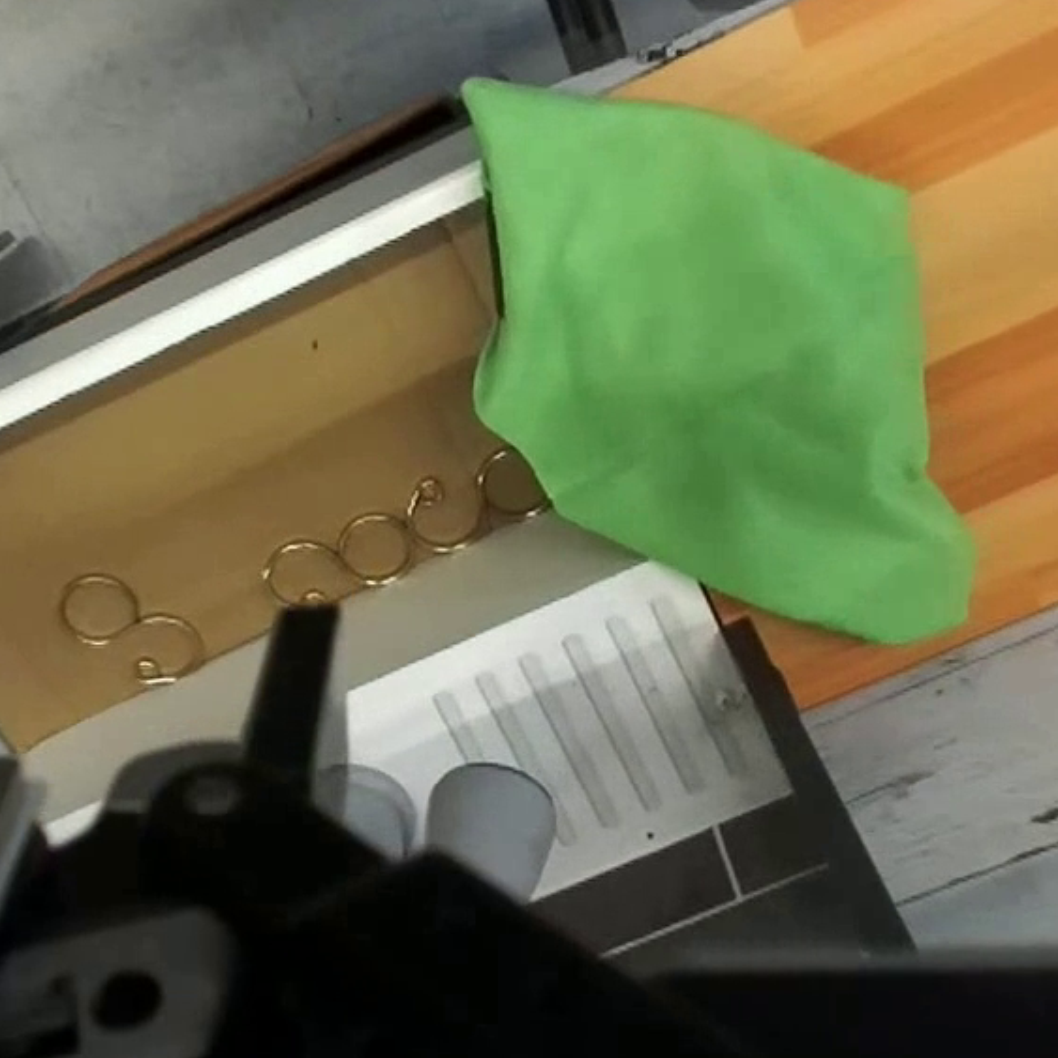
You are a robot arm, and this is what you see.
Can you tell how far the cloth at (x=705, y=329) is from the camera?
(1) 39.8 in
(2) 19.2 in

(2) 19.2 in

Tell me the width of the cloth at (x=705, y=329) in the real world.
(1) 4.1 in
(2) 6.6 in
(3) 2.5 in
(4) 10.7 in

(2) 6.6 in

